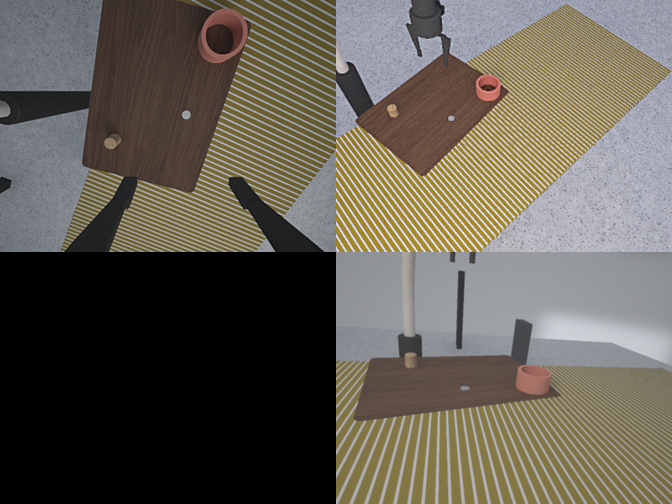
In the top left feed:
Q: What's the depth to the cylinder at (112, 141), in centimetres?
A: Close to 37.6 cm.
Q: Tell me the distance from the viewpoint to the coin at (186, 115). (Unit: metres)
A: About 0.390 m.
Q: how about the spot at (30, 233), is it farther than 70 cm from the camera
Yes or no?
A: yes
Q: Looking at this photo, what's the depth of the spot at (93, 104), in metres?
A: It's roughly 0.394 m from the lens.
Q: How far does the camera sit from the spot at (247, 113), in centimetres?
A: Around 38.7 cm.
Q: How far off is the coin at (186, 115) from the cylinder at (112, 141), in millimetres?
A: Looks like 202 mm.
